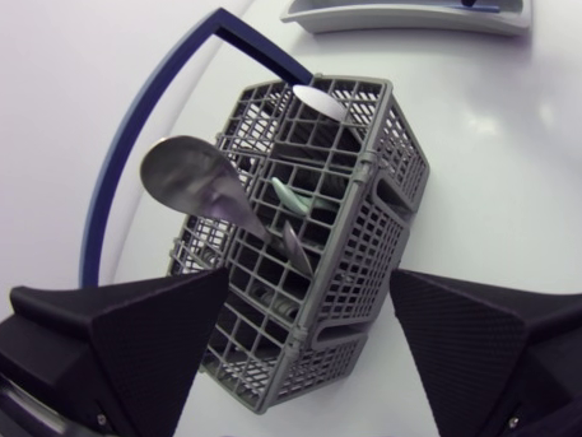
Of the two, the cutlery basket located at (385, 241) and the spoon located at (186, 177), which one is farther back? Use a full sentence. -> Seen from the camera, of the cutlery basket located at (385, 241) and the spoon located at (186, 177) the further one is the cutlery basket.
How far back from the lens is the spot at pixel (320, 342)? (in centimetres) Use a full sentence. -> Seen from the camera, the spot at pixel (320, 342) lies at a depth of 17.3 centimetres.
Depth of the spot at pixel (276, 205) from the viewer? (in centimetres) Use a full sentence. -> The estimated depth of the spot at pixel (276, 205) from the camera is 18.5 centimetres.
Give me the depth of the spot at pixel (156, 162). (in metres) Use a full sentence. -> The depth of the spot at pixel (156, 162) is 0.119 metres.
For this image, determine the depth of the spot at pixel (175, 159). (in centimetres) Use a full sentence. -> Looking through the camera, the spot at pixel (175, 159) is about 12.4 centimetres away.
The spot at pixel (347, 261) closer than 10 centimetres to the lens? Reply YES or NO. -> NO
